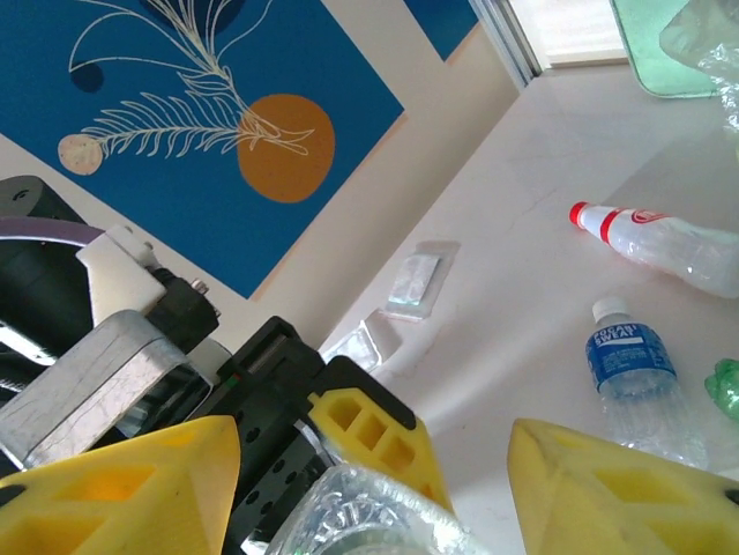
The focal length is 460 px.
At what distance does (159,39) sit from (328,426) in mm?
593

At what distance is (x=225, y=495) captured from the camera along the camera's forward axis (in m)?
0.088

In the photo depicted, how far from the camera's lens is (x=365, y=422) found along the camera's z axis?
0.524ft

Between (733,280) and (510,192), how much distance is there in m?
0.337

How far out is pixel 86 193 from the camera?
580 mm

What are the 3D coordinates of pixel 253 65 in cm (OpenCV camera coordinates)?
(-15.9, -29.6, 62.9)

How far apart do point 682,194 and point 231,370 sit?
1.742 feet

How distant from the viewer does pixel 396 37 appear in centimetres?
71.8

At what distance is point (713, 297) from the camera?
16.44 inches

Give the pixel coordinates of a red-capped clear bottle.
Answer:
(664, 245)

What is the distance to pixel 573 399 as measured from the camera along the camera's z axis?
44.9 cm

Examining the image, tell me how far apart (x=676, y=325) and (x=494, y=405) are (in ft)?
0.637

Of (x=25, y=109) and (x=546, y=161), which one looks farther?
(x=546, y=161)

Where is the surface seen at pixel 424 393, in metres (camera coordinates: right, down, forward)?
(0.072, 0.146, 0.570)

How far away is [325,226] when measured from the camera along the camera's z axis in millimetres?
762

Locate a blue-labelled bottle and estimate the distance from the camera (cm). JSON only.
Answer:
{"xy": [631, 371], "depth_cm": 37.3}

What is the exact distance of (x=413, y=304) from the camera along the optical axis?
66.8cm
